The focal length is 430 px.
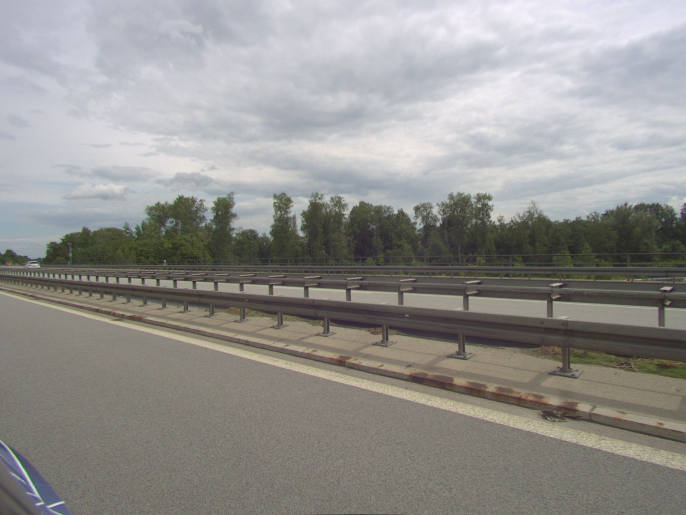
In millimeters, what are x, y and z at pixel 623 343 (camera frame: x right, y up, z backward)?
(2749, -821, -4087)

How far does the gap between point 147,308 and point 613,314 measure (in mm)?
12187

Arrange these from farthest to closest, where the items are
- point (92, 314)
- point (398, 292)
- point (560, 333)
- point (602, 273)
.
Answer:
point (602, 273)
point (92, 314)
point (398, 292)
point (560, 333)

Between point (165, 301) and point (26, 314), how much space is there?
5.85 meters

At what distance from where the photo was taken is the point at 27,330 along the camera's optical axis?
1018 centimetres

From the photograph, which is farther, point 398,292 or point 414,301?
point 414,301

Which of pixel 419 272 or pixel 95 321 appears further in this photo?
pixel 419 272

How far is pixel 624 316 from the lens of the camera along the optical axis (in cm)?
819

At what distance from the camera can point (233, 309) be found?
9.07 metres

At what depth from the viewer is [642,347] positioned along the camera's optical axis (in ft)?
13.0

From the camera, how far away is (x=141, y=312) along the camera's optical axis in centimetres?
1222

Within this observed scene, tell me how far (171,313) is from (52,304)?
8443 millimetres

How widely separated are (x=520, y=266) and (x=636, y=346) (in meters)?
17.3

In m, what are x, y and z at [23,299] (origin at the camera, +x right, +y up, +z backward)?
(-14.12, -1.82, -19.54)

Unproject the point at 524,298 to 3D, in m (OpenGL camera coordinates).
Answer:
(2.87, -0.63, -6.65)

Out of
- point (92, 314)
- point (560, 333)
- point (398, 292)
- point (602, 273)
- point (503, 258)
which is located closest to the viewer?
point (560, 333)

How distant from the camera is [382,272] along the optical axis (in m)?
24.6

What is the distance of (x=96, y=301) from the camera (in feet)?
52.4

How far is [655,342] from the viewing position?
3922 mm

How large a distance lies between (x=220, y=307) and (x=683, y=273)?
16.0 m

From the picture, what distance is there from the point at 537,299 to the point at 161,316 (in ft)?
30.2

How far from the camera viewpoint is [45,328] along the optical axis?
1061 centimetres

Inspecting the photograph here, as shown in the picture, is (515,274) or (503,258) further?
(503,258)
